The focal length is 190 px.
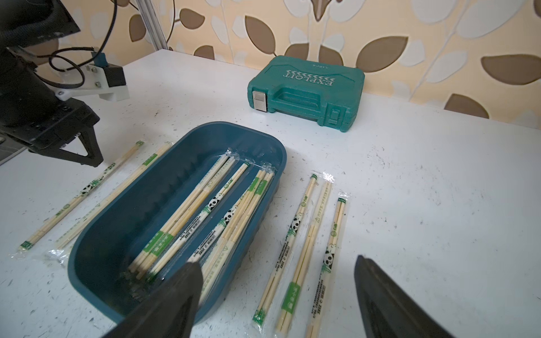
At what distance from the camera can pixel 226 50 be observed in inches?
25.38

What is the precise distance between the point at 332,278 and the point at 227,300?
12.7cm

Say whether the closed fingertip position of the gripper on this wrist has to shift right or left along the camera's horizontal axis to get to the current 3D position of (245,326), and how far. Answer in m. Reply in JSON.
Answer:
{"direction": "left", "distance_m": 0.031}

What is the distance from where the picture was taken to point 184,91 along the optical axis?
0.521 m

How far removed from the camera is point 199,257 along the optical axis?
24.0 cm

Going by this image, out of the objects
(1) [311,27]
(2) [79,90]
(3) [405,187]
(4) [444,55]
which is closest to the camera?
(2) [79,90]

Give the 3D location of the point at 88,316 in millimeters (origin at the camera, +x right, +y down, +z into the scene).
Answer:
(-204, 153, 207)

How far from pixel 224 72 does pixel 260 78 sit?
21.0 centimetres

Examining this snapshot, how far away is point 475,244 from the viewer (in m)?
0.257

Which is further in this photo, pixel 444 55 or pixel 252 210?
pixel 444 55

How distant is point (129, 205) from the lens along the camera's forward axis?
24.0cm

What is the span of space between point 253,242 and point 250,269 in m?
0.031

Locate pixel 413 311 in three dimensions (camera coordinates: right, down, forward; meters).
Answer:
(0.048, 0.047, 0.065)

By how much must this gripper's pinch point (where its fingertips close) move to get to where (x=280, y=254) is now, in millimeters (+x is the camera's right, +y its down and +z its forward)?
(8, 55, 149)

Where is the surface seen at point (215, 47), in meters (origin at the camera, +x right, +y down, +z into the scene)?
(-0.200, -0.381, 0.652)

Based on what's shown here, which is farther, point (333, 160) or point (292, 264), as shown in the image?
point (333, 160)

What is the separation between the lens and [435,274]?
0.767ft

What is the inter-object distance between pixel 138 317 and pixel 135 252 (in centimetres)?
23.2

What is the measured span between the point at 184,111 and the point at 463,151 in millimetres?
606

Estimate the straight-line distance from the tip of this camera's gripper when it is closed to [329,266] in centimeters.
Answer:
17.0

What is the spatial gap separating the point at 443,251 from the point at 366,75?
1.433 ft

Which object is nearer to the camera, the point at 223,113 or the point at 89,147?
the point at 89,147

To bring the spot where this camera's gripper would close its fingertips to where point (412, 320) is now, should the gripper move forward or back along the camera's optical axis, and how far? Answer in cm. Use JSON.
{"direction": "back", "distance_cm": 3.3}

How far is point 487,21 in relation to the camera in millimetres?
369

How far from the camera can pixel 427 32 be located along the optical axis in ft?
1.367

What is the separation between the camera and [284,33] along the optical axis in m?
0.542

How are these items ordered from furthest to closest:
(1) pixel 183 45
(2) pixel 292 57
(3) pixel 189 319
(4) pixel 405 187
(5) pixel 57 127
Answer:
(1) pixel 183 45 → (2) pixel 292 57 → (4) pixel 405 187 → (5) pixel 57 127 → (3) pixel 189 319
